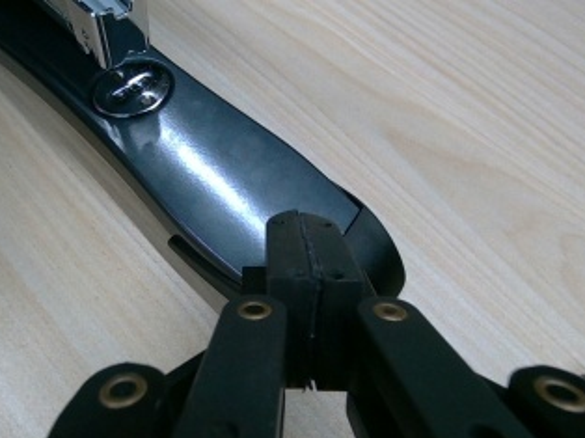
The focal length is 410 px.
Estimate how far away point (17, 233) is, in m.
0.123
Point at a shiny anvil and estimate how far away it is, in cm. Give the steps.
Pixel: (131, 88)
Edge pixels: (94, 102), (170, 77)
Size in the image = √((170 - 94)² + (102 - 77)²) = 80 px
True size ≈ 2.6 cm
Depth = focal length · true size / size in the image = 410 · 2.6 / 80 = 13.3 cm
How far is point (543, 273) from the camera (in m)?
0.142
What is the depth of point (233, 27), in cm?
17.8
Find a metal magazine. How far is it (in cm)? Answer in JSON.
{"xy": [97, 23], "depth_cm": 11.7}
